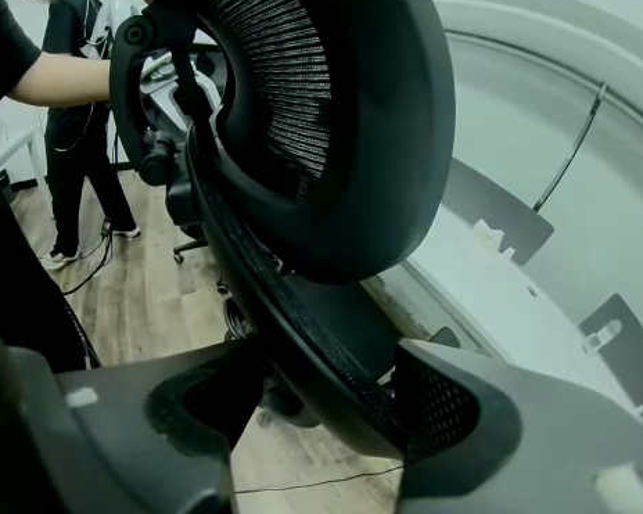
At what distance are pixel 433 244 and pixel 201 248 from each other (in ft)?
4.43

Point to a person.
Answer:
(72, 33)

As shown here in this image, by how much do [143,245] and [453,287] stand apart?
1709 mm

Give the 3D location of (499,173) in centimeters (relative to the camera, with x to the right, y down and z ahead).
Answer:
(100.5, -45.6, 90.2)

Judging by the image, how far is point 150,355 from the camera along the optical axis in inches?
31.62

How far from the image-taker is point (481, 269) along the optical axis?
65.7 cm

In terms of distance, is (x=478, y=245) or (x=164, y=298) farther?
(x=164, y=298)

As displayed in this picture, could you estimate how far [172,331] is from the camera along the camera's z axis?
0.92m

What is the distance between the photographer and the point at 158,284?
1.05 meters

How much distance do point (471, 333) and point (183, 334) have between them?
3.925 ft

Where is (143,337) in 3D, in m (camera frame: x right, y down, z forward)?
(-0.882, 0.411, 0.843)

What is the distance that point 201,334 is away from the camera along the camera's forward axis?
959mm

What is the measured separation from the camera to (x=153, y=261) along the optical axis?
1.13 meters

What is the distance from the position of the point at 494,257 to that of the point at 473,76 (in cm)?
106.8

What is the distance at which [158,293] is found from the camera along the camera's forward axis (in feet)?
3.35

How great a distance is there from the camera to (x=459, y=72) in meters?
0.85

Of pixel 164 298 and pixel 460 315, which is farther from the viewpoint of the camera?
pixel 164 298

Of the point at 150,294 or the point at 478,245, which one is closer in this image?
the point at 478,245
